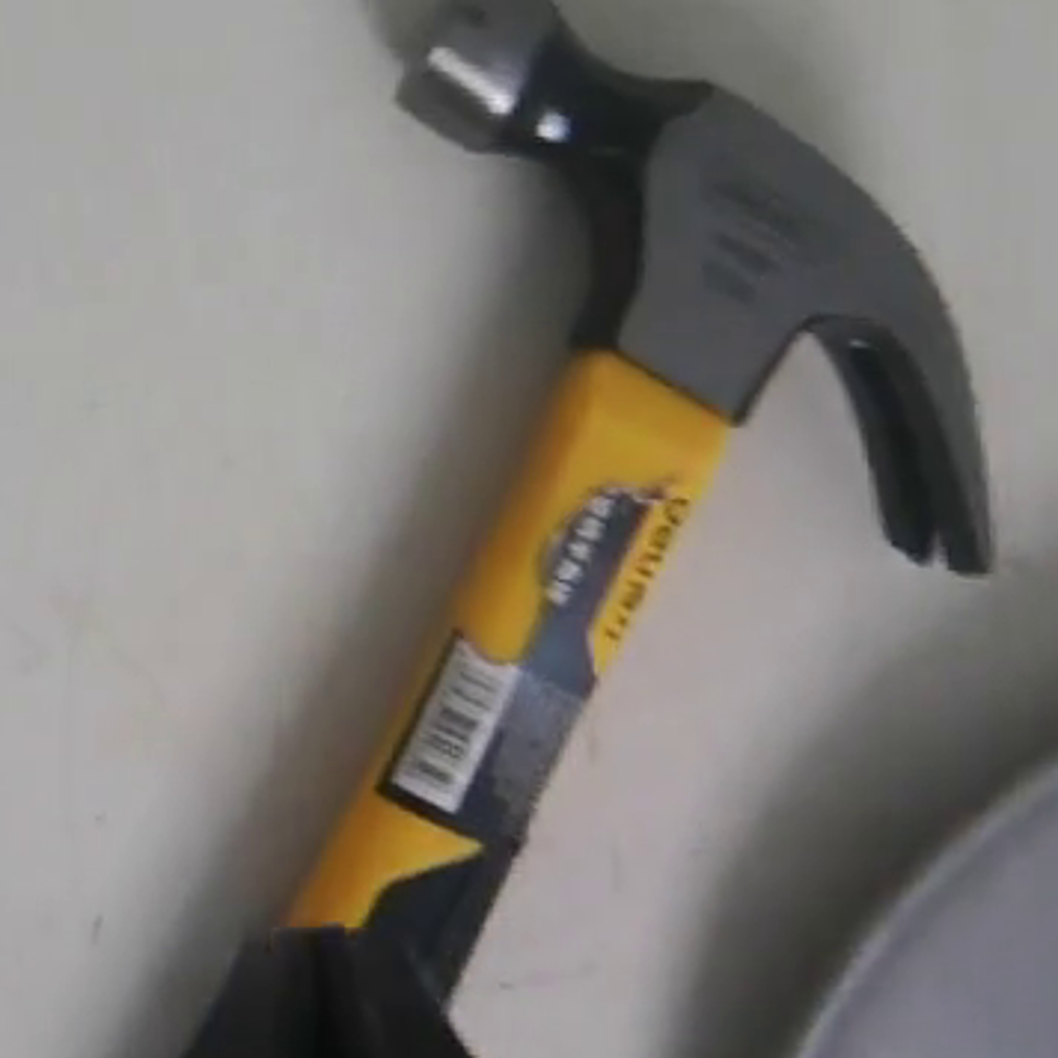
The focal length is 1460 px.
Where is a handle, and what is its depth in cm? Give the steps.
Position in the image: (423, 848)
Opposite edges: (444, 636), (580, 704)
Size in the image = sqrt((580 - 444)^2 + (704 - 636)^2) = 152 px
Real size: about 2.2 cm
Depth = focal length * real size / size in the image = 1460 * 2.2 / 152 = 21.1 cm
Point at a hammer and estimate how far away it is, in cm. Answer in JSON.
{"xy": [741, 245], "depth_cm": 20.0}
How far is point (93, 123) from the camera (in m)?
0.20
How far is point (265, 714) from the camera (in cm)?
22.0
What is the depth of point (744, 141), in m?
0.20
